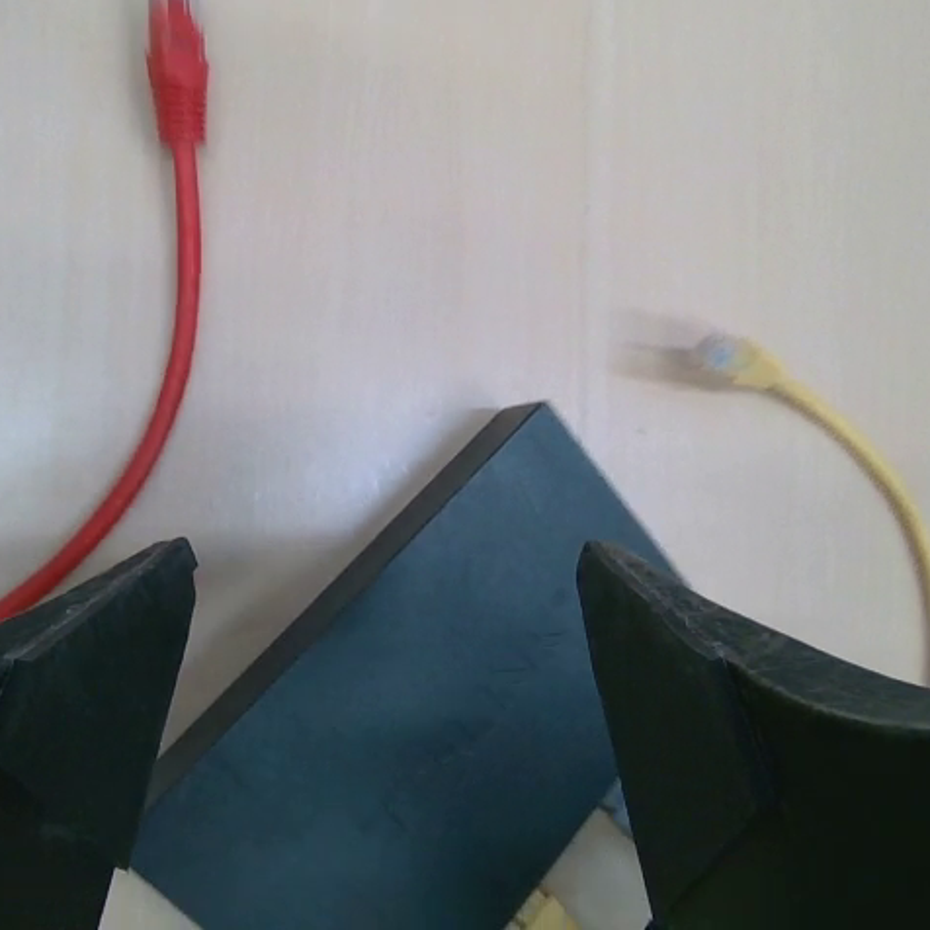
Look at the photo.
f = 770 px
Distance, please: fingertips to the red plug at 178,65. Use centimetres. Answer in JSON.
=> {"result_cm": 13.3}
